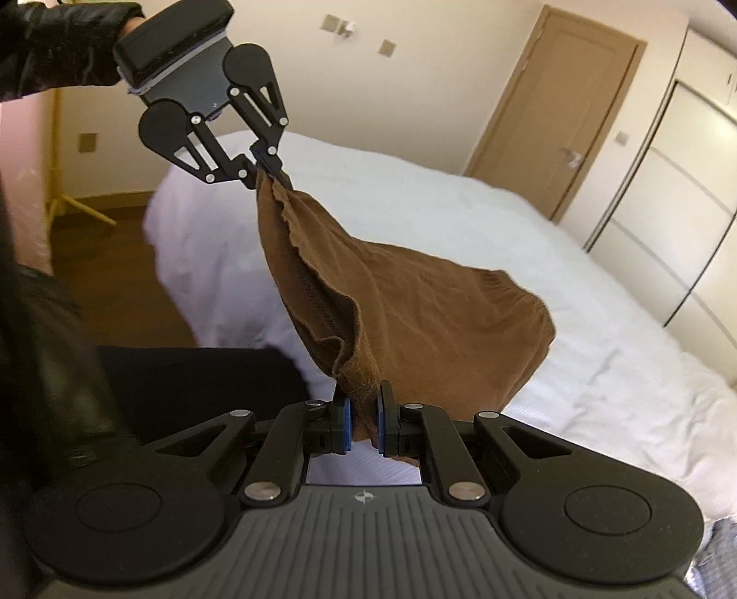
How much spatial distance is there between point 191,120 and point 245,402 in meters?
0.259

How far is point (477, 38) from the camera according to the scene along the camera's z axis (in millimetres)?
1609

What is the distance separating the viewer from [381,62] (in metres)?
1.493

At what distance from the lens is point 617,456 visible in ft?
1.034

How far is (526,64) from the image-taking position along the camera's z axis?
73.73 inches

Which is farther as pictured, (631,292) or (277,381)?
(631,292)

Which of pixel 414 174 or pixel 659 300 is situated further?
pixel 659 300

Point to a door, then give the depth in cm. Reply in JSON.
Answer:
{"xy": [552, 115], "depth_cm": 187.5}

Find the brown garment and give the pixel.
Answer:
[414, 303]

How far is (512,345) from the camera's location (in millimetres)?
363

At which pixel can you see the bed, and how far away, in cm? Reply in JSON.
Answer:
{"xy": [552, 276], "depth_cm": 78.4}

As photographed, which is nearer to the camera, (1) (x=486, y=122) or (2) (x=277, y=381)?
(2) (x=277, y=381)

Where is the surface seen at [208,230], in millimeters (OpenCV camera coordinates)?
(-233, -124, 457)

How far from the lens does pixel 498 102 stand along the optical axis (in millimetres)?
2144

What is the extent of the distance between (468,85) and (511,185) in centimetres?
80.9

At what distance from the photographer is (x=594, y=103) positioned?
63.76 inches

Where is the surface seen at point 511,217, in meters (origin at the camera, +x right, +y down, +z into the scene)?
(0.445, -0.302, 0.966)

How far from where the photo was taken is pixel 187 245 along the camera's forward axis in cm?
49.2

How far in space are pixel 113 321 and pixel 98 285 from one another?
200 millimetres

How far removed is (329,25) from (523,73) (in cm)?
160.5
